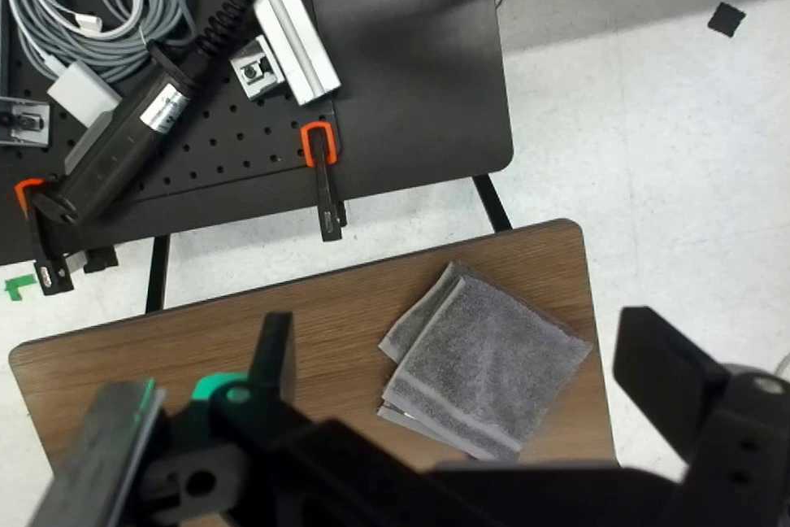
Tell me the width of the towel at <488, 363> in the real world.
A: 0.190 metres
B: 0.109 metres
A
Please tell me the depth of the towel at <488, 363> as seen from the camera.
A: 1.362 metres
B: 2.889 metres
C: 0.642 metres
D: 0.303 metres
C
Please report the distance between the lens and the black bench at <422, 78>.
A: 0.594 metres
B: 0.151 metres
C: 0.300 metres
A
